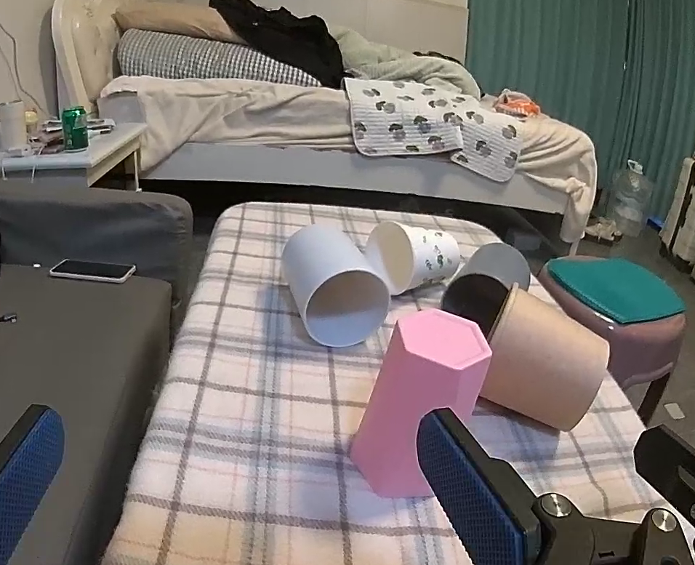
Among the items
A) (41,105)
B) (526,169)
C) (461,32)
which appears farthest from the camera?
(461,32)

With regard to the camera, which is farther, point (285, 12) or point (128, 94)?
point (285, 12)

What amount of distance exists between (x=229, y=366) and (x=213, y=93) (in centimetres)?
134.6

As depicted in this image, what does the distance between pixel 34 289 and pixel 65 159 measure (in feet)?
1.294

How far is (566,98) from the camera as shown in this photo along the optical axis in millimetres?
3066

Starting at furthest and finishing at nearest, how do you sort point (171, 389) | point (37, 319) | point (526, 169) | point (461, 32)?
point (461, 32) → point (526, 169) → point (37, 319) → point (171, 389)

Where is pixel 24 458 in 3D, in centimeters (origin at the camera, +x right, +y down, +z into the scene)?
(-6.5, 3.8, 7.0)

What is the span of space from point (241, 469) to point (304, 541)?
0.197 feet

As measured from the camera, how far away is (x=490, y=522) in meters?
0.075

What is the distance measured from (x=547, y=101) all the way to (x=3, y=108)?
3.462 meters

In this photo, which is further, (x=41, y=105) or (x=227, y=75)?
(x=227, y=75)

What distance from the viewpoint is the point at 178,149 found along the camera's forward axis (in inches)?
56.02

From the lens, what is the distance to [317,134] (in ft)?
4.892

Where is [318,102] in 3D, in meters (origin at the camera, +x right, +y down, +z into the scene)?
(-0.077, -0.622, 1.467)

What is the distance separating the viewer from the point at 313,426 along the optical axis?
0.282 meters

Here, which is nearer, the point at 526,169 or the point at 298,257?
the point at 298,257

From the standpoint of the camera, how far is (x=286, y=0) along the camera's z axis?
2.475 meters

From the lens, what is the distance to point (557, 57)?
2903 mm

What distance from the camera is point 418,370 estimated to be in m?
0.211

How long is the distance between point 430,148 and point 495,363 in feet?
4.504

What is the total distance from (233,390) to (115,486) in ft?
0.975

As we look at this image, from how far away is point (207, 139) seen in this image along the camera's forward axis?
1.432m

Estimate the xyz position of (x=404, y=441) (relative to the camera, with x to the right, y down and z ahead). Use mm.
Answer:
(33, 83, 226)
